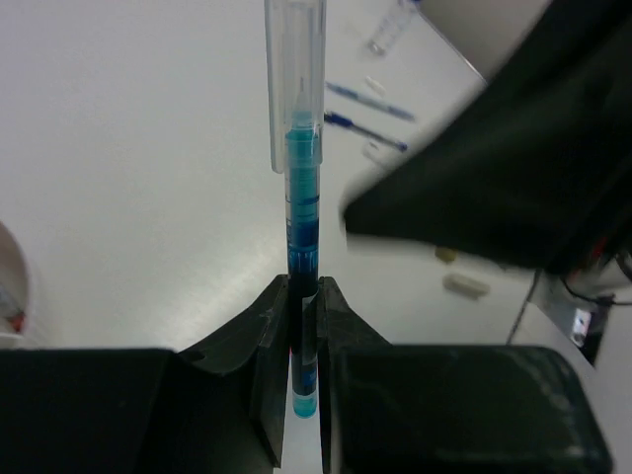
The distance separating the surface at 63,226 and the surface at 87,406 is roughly 336 millimetres.
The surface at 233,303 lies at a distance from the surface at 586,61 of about 295 millimetres.
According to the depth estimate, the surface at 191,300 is 328 millimetres from the camera.
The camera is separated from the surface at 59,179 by 322 millimetres.
